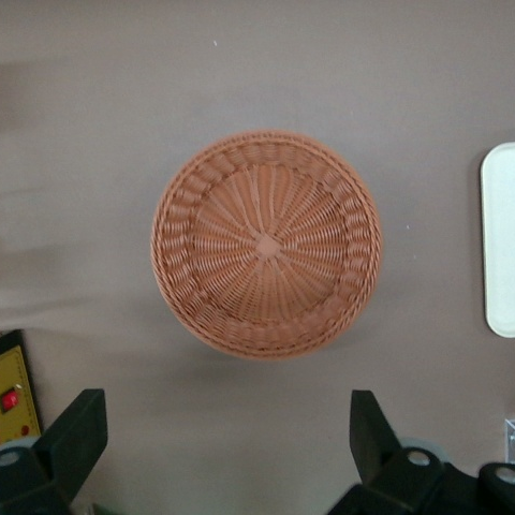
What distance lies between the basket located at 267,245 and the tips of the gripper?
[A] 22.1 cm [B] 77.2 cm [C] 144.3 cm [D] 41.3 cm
D
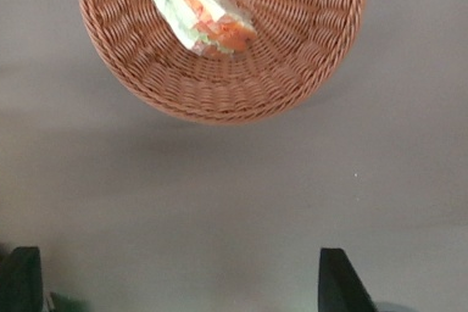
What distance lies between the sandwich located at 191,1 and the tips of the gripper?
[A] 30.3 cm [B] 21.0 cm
A
